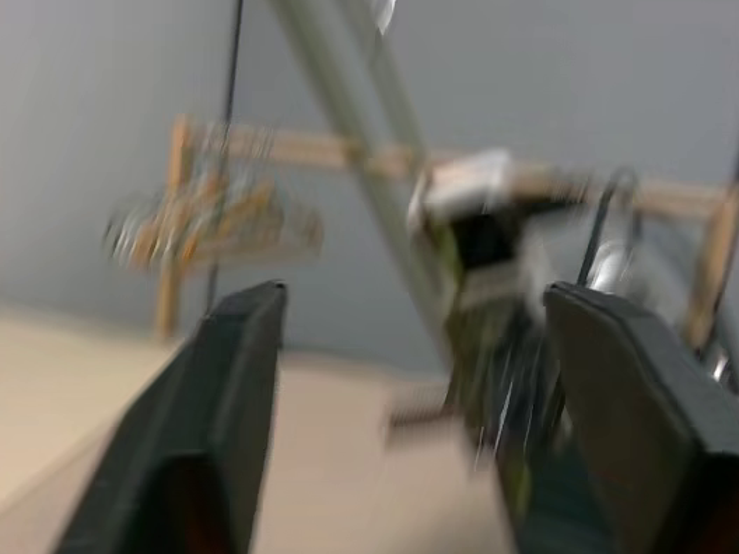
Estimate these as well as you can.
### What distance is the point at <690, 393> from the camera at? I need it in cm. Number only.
7.0

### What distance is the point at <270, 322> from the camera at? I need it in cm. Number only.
8.6

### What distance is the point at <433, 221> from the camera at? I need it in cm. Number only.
23.5

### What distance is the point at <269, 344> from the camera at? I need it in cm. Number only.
8.5

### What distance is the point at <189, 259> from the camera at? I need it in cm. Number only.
71.9

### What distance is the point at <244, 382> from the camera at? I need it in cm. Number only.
7.0

